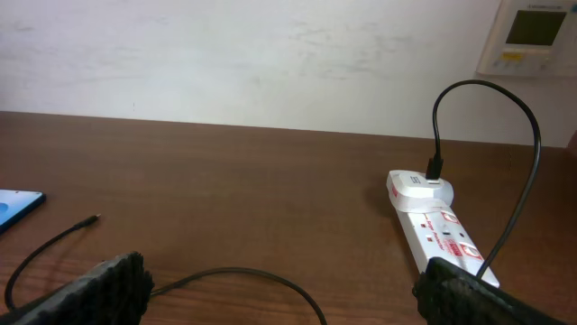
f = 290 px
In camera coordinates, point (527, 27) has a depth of 495 millimetres.
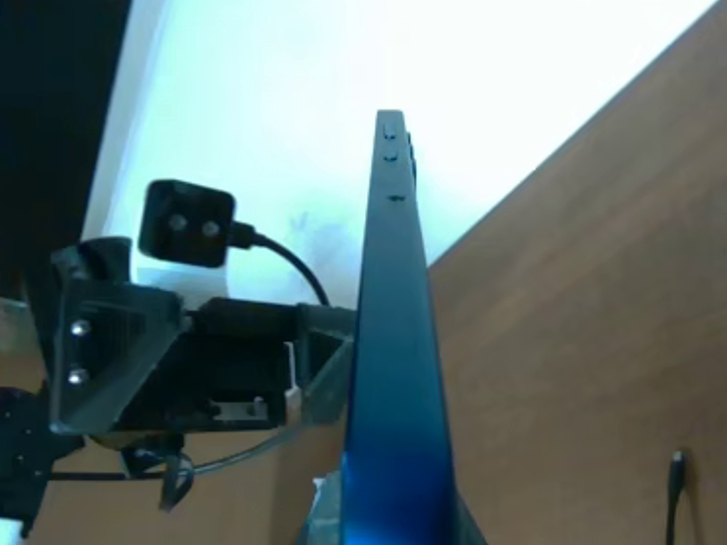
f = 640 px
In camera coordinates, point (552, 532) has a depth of 468 millimetres.
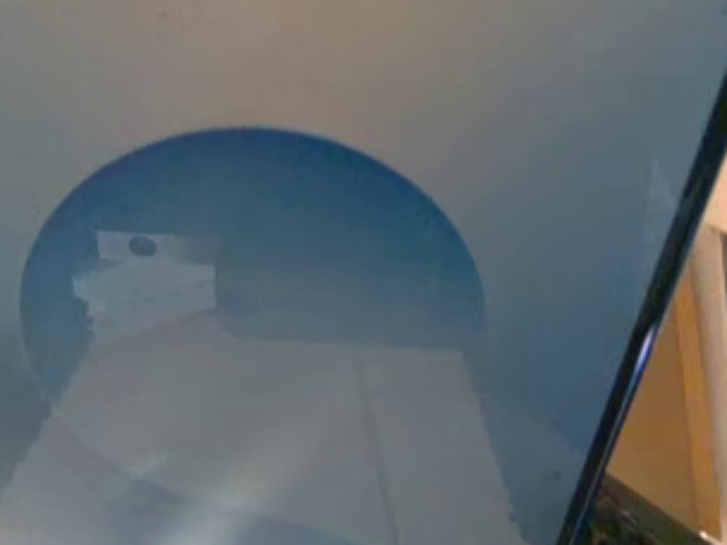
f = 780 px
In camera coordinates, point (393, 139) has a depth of 63 millimetres.
